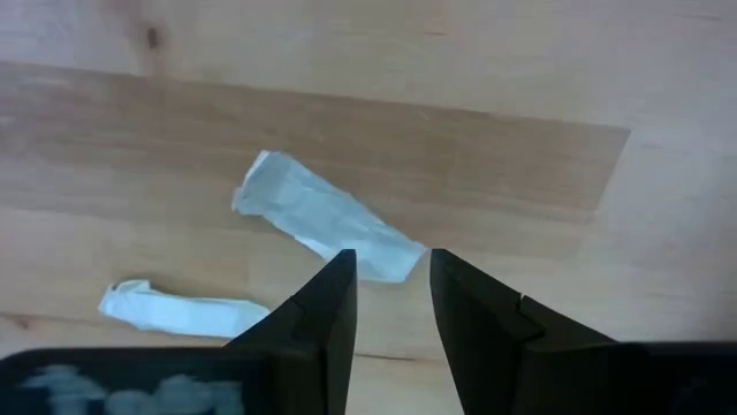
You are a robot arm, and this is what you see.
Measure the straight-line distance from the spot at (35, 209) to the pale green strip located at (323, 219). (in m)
Around 0.09 meters, point to point.
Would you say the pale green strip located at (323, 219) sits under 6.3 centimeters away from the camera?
no
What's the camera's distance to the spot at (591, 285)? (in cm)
Around 12 centimeters.
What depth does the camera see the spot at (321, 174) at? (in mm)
It's roughly 106 millimeters from the lens.
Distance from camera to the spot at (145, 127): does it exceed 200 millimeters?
no
